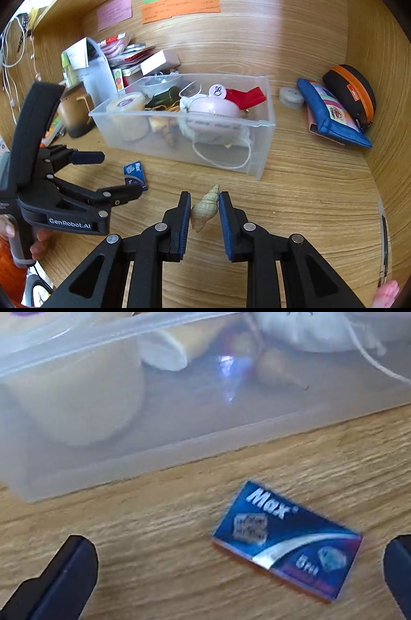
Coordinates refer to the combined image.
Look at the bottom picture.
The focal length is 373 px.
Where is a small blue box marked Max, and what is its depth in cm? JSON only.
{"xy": [287, 551], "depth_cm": 12.0}
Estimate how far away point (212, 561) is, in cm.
12.6
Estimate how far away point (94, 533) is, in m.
0.13
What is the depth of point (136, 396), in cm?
10.5
